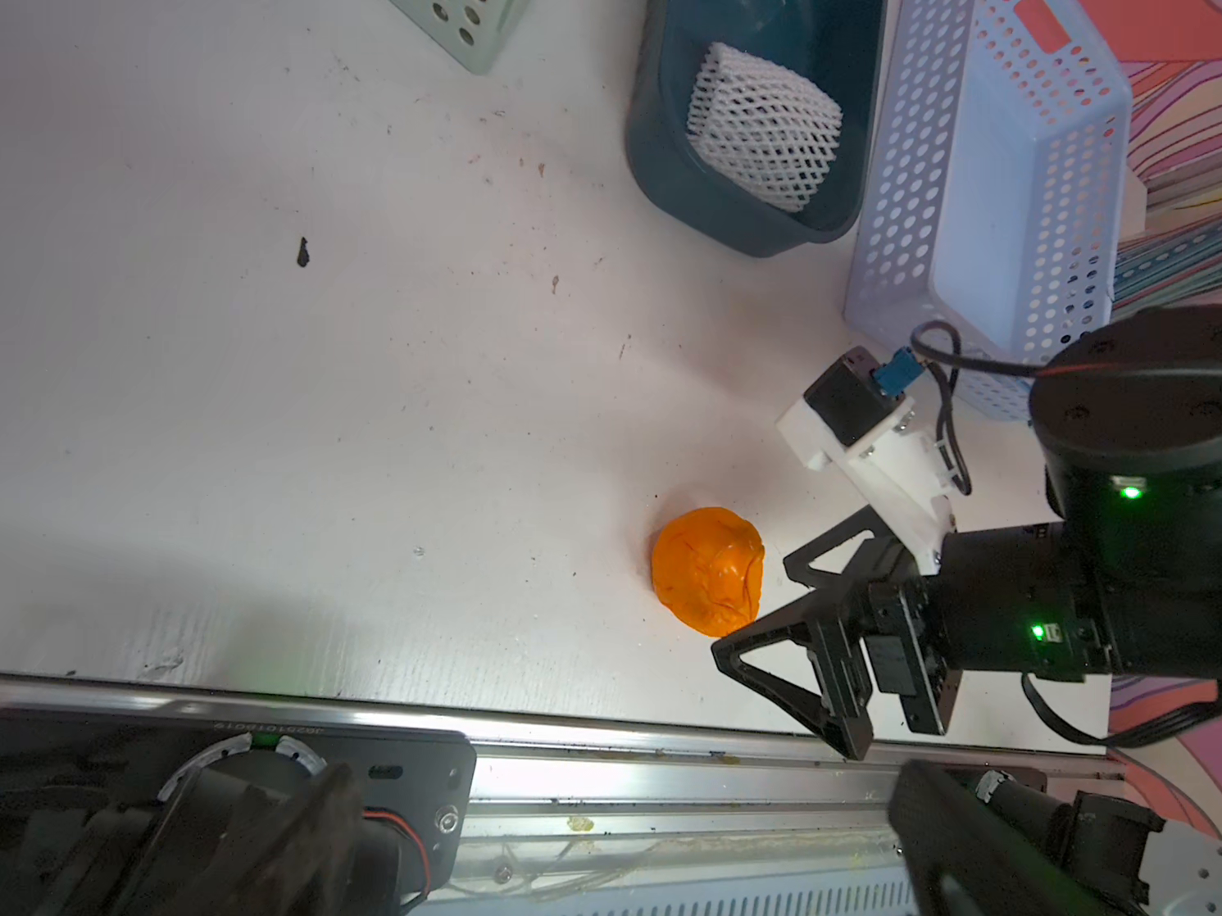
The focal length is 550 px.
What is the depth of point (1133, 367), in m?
0.17
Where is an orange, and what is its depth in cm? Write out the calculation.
Location: (707, 561)
Opposite edges: (651, 567), (761, 576)
Size in the image = √((761 - 651)² + (576 - 567)²) = 110 px
Actual size ≈ 6.7 cm
Depth = focal length · actual size / size in the image = 550 · 6.7 / 110 = 33.5 cm
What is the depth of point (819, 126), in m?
0.37
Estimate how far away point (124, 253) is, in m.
0.23
